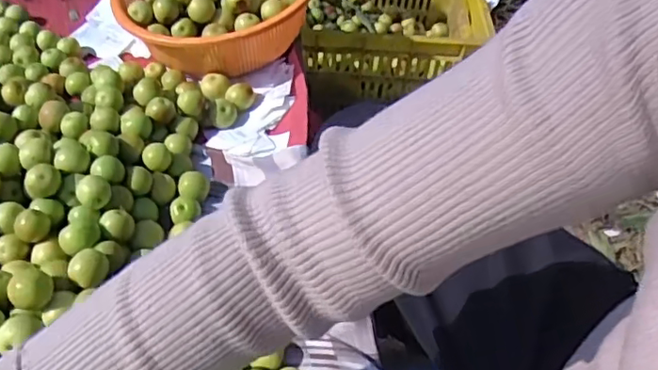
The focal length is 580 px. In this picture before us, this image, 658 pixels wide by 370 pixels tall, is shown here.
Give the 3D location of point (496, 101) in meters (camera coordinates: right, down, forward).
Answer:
(0.065, -0.033, 0.238)

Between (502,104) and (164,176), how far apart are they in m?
0.433

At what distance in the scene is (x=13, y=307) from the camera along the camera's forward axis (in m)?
0.454

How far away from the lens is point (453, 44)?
101.9cm

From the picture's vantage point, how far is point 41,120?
62.9cm

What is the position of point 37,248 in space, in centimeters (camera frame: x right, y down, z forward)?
(-26.5, 5.8, 50.9)

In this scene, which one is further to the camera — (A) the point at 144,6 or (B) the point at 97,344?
(A) the point at 144,6

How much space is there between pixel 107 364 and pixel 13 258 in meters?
0.282

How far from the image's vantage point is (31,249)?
1.665 ft

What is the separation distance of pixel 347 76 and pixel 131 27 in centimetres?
47.7

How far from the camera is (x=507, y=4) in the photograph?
1.560 meters

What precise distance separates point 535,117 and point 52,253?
43.9 cm

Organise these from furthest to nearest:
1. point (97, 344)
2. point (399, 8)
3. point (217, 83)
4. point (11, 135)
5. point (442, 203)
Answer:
point (399, 8)
point (217, 83)
point (11, 135)
point (97, 344)
point (442, 203)

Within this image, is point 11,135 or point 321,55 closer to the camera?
point 11,135

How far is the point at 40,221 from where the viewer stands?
1.655 feet

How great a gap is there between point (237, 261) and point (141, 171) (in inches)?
13.09

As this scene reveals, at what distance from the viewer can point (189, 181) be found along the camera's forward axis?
599 millimetres

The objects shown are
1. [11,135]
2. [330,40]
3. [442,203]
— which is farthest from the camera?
[330,40]

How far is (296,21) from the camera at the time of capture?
0.709m

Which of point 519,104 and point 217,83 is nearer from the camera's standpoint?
point 519,104

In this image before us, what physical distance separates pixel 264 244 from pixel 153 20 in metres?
0.560

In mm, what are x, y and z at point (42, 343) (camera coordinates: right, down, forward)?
(-147, 82, 290)

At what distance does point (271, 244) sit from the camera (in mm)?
282
